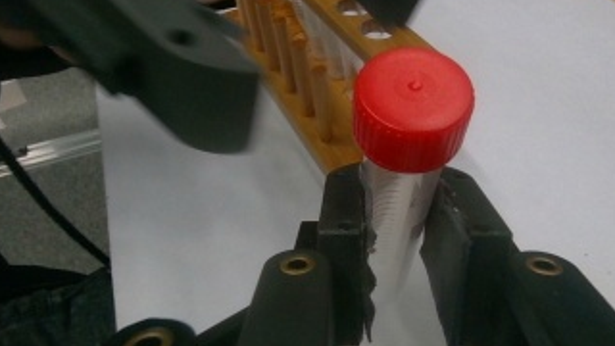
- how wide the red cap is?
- 1.7 centimetres
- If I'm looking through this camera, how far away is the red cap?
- 6.0 centimetres
